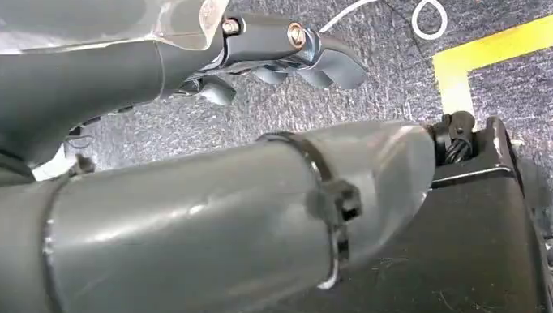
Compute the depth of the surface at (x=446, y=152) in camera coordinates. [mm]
It's roughly 202 mm from the lens.
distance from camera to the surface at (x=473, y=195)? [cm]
The depth is 13.7 cm.
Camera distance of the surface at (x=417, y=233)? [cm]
Roughly 13.1 cm from the viewpoint.
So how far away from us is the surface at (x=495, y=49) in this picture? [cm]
50.4 cm, roughly.
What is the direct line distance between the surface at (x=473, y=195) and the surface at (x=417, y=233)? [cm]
roughly 2.9 cm
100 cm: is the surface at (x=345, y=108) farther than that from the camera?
no
